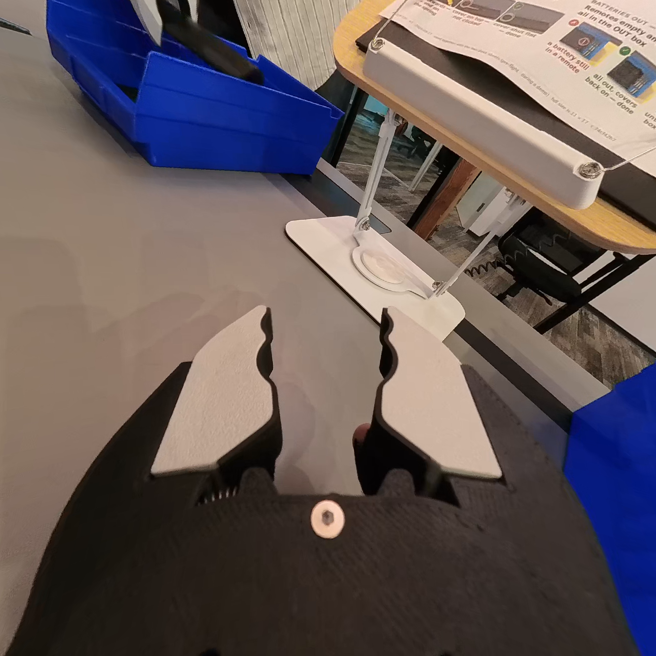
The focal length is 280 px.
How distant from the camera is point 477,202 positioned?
138.08 inches

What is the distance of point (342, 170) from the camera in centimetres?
310.7

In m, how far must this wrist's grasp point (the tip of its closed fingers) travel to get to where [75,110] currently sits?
0.42

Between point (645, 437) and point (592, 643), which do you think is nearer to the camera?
point (592, 643)

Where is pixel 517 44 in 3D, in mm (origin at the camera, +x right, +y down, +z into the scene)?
(146, -218, 212)

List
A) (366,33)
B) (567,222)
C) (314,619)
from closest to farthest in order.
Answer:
(314,619)
(567,222)
(366,33)

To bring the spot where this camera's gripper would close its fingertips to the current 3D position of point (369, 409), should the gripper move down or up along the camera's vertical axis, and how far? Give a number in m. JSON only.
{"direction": "down", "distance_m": 0.071}

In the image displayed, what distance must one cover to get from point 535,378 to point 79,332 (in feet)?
1.46

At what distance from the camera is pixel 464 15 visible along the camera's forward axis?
0.23m

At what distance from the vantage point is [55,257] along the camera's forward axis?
0.19 metres

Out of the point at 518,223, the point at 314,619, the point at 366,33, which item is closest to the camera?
the point at 314,619

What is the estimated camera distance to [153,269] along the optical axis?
214 millimetres

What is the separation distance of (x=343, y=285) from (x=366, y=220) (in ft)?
0.44

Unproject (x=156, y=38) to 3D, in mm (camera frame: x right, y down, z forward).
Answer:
(-193, -326, 310)

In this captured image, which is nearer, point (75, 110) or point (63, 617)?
point (63, 617)

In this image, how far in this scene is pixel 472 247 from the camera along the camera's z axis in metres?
3.25

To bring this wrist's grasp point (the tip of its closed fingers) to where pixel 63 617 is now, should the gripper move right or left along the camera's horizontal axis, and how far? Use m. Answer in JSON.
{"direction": "left", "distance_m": 0.040}

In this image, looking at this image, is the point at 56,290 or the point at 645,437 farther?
the point at 645,437

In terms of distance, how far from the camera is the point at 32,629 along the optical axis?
0.04 meters

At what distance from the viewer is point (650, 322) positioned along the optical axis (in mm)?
3200

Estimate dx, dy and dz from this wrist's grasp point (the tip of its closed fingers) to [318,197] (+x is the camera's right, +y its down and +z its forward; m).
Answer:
(-0.014, -0.197, 0.292)

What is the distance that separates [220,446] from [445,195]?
9.096 feet

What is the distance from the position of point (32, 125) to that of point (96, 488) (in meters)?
0.40

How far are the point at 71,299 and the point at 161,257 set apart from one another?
0.07m

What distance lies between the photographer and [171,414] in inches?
2.85

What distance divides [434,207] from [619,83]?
8.240ft

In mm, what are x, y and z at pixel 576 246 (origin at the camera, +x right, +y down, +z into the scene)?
(1578, -520, 1750)
